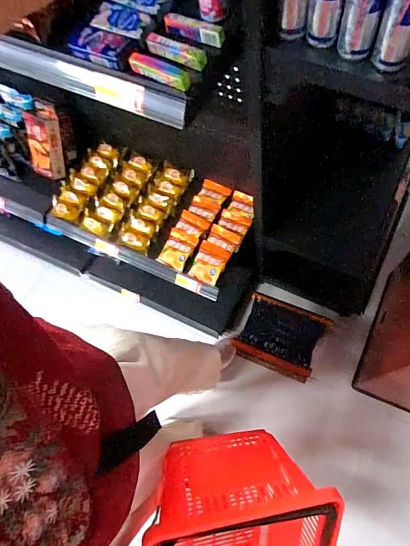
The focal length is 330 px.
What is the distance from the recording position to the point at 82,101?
1.257m

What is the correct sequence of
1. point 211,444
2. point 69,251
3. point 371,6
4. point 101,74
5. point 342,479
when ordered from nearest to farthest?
point 371,6 < point 101,74 < point 211,444 < point 342,479 < point 69,251

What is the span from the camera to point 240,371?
133.2cm

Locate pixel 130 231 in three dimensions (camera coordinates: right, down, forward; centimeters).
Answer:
(-23.0, -12.5, 117.7)

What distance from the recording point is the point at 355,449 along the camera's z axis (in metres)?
1.102

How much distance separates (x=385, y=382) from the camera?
110.7 cm

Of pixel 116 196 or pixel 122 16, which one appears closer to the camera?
pixel 122 16

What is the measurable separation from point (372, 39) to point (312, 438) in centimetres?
119.7

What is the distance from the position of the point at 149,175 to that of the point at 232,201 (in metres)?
0.322

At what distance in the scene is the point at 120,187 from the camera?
1269 mm

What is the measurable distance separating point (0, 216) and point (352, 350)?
1.546 meters

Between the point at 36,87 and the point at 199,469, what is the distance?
129.3 centimetres

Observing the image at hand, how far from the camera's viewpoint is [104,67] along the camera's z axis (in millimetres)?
603

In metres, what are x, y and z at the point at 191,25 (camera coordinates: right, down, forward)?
(-0.011, -0.405, 0.603)

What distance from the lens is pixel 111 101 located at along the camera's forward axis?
619mm

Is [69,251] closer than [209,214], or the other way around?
[209,214]

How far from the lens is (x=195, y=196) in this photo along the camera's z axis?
1198 millimetres

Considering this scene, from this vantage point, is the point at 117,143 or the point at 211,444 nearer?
the point at 211,444

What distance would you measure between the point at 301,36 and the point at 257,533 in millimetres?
1118

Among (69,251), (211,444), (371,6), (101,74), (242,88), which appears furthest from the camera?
(69,251)

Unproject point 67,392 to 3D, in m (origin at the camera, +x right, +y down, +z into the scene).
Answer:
(-0.119, 0.111, 0.312)

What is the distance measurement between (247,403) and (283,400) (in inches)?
5.78

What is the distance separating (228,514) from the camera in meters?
0.472
